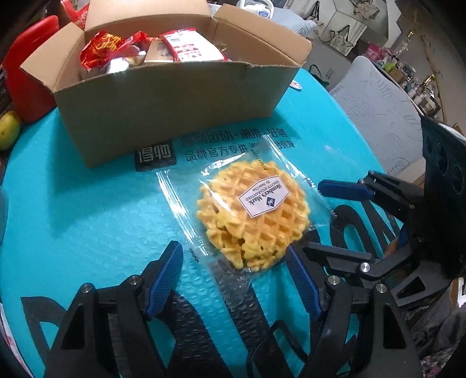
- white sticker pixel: x=264, y=196
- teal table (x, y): x=87, y=209
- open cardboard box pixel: x=175, y=96
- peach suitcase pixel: peach suitcase not found
